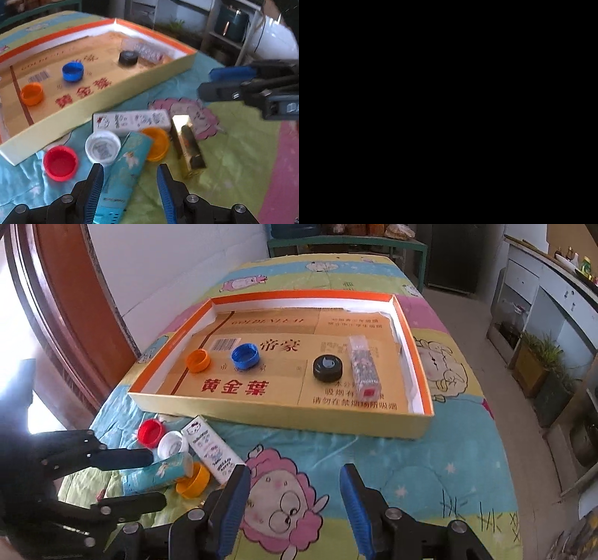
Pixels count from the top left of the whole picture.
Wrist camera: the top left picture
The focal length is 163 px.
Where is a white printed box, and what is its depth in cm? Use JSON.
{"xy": [131, 121], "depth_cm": 15.6}
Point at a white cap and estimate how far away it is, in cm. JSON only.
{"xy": [102, 147], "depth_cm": 13.7}
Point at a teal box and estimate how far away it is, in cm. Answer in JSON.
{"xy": [125, 177], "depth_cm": 11.7}
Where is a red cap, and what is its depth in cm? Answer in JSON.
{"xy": [60, 162], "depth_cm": 12.8}
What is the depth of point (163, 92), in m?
0.205
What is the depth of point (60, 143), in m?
0.145
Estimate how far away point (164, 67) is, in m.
0.196
